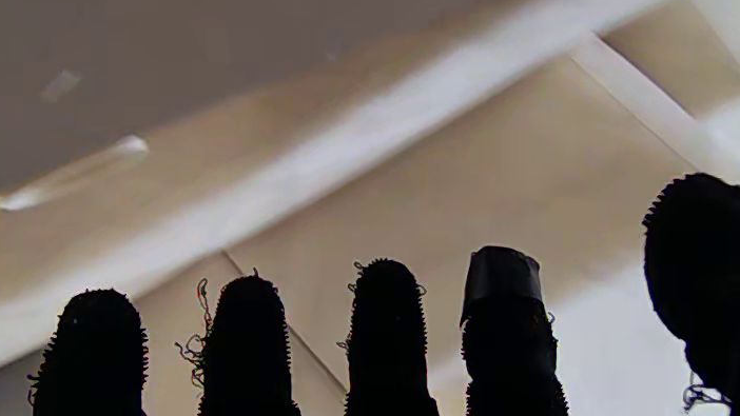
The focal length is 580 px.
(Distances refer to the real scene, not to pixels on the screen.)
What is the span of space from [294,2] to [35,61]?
153 mm

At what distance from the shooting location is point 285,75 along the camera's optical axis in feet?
1.585

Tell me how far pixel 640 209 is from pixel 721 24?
19.5 centimetres

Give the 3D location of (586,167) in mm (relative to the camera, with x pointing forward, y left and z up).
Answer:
(531, -202, 37)

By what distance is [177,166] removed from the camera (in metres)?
0.564

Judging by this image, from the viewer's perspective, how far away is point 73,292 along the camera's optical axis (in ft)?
1.742

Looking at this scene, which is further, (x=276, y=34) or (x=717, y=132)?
(x=717, y=132)

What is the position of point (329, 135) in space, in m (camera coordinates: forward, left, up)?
(0.572, 0.040, 0.072)

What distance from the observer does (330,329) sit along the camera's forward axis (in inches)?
21.88

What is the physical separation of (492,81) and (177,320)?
1.248ft

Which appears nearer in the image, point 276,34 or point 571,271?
point 276,34

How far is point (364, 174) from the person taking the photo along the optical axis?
573 millimetres

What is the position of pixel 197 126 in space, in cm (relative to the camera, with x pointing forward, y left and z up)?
(56.8, 16.8, 7.9)

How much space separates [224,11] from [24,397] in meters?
0.407

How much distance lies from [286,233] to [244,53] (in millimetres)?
213

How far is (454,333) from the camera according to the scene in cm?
53.4

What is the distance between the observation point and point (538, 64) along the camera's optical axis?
0.550m

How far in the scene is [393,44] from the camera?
51.7cm

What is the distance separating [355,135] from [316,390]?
24.8 centimetres

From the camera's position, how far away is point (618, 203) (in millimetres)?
522

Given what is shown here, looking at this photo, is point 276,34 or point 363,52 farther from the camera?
point 363,52
